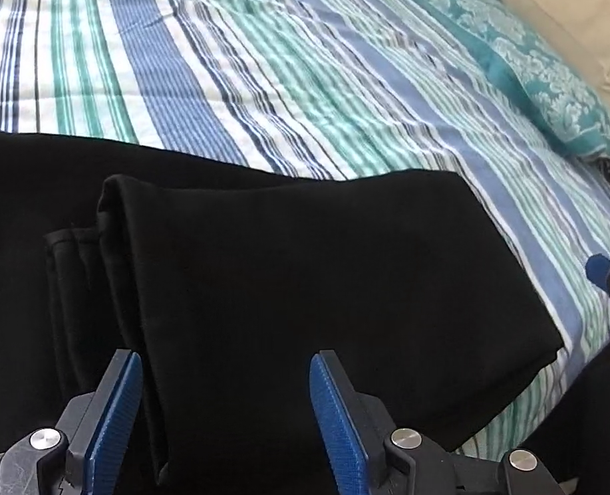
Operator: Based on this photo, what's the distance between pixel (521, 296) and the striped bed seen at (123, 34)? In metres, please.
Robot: 0.390 m
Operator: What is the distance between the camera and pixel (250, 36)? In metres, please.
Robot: 0.408 m
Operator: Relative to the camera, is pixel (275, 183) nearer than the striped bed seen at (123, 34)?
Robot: Yes
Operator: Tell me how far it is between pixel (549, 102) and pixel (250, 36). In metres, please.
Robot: 0.569 m
